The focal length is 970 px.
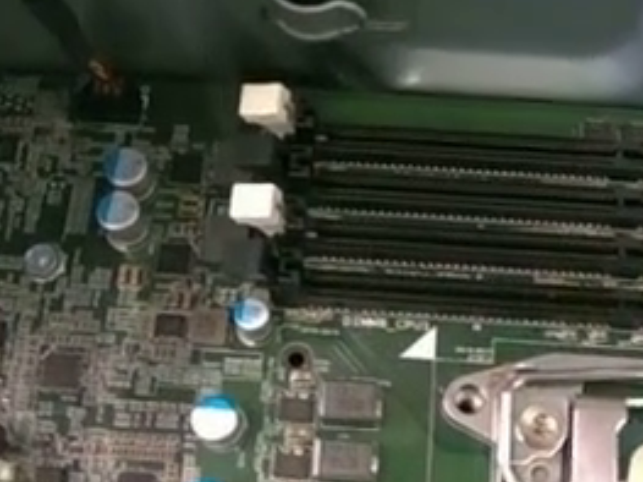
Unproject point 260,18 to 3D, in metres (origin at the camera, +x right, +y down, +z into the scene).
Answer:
(-0.011, -0.041, 0.184)

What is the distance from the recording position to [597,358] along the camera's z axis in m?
0.174

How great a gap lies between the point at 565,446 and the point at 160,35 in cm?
10.8

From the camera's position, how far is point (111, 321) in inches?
7.24

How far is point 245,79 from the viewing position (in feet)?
0.661

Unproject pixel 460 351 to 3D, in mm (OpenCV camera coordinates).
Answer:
(26, 20, 178)

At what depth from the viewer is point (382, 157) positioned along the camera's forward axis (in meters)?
0.190

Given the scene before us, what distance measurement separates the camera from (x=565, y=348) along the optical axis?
6.98 inches

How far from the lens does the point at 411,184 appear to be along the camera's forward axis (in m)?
0.188

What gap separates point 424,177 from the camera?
0.188 m

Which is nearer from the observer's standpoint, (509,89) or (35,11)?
(35,11)

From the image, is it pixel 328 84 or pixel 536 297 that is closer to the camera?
pixel 536 297

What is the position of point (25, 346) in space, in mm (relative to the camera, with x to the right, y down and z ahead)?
(-55, 20, 183)

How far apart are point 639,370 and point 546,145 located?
0.048m

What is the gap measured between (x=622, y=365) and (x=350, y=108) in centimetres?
7.3

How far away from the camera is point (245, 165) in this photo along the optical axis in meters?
0.176

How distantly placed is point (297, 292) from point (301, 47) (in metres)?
0.049

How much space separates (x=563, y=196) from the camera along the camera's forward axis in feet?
0.608

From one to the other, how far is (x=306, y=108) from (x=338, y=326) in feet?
0.134

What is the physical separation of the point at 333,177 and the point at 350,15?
30 mm
